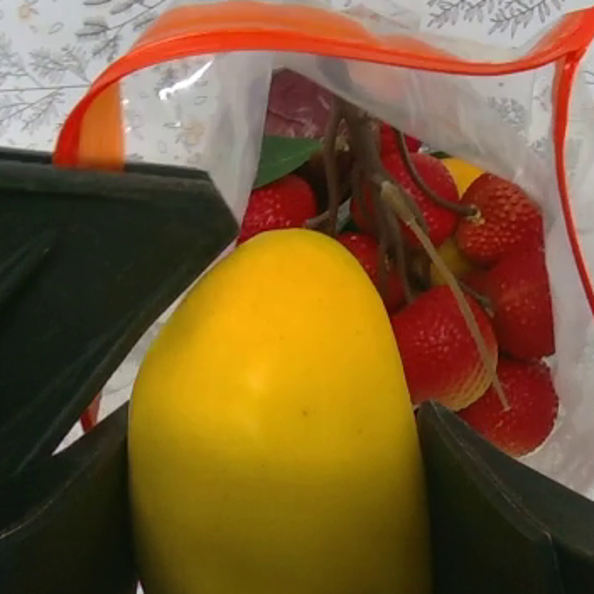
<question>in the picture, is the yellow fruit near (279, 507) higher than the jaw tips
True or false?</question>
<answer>False</answer>
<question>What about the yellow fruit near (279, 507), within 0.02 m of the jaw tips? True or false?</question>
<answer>False</answer>
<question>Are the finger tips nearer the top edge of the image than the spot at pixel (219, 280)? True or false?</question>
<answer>False</answer>
